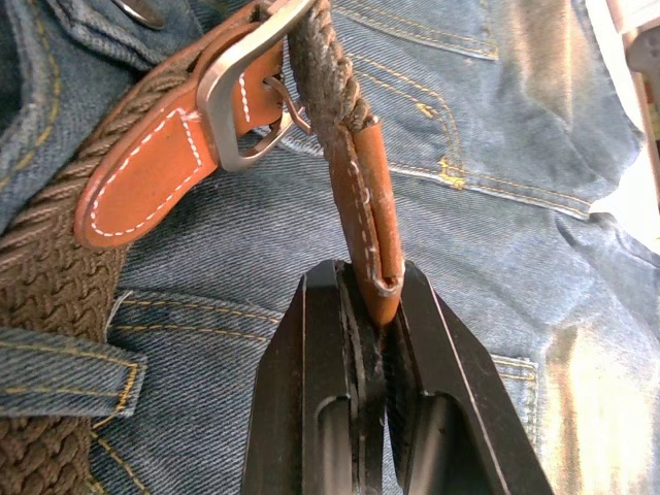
Order pixel 66,335 and pixel 437,130 by distance to the camera: which is closest?
Answer: Pixel 66,335, it seems.
Does pixel 491,129 lie beyond 6.9 in of the camera?
Answer: yep
Answer this for the image: pixel 119,219 closer to the camera than pixel 172,340?
Answer: yep
For this image, determine the depth of pixel 619,253. Measure in inches.
Answer: It's 11.8 in away.
Where along the depth axis is pixel 190,254, counting from the camera? Measure in inches.
Answer: It's roughly 4.5 in from the lens.
Calculate the distance from pixel 190,254 to pixel 491,129. Measure in inches.
Answer: ~7.2 in
Roughly how far is pixel 437,130 from pixel 119,219 in the actual scene? Measure in inches.
Answer: ~6.2 in
In the actual world, pixel 619,253 is how far from pixel 66,335? Measure in inches.
Answer: Somewhere around 13.7 in.
